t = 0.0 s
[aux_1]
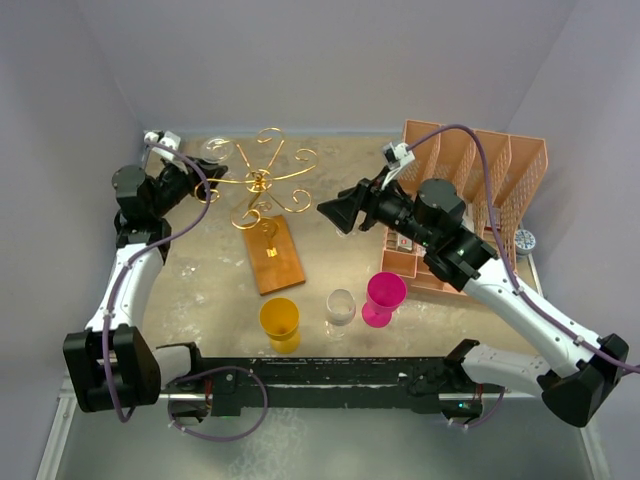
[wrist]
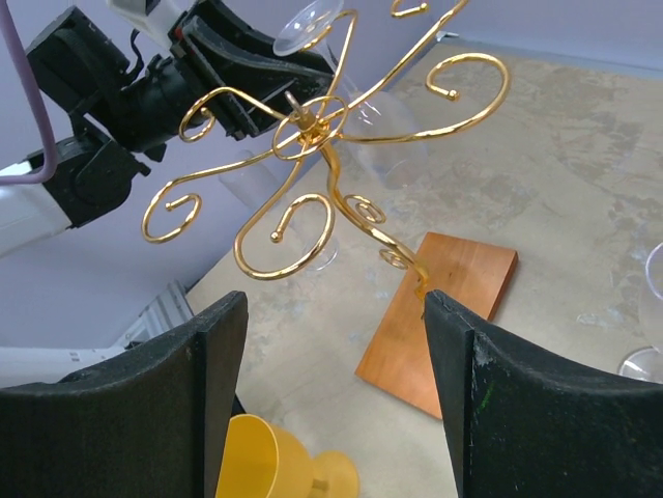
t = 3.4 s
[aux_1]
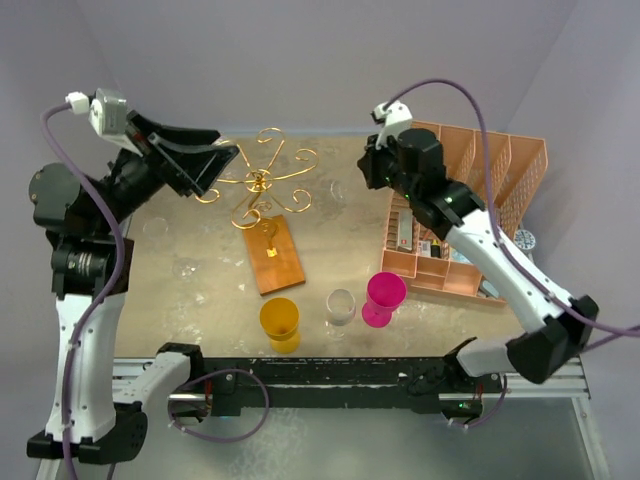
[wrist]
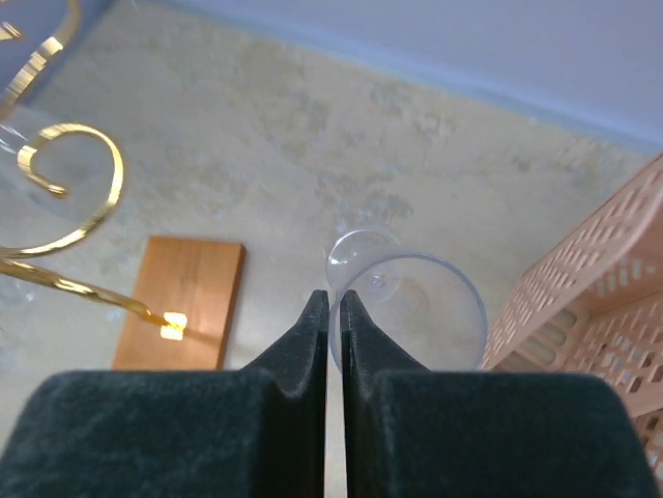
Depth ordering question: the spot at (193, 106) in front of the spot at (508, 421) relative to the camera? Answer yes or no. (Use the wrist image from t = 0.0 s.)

no

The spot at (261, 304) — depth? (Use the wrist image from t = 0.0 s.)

about 25.9 inches

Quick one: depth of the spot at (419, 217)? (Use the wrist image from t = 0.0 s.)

about 23.6 inches

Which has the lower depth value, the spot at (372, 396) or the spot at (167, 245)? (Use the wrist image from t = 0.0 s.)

the spot at (372, 396)

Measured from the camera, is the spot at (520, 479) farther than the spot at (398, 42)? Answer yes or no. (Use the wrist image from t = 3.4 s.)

no

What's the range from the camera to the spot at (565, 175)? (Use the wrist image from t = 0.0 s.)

about 20.4 inches

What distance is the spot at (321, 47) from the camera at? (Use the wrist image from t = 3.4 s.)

about 23.9 inches

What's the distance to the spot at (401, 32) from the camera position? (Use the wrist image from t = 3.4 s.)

about 21.5 inches

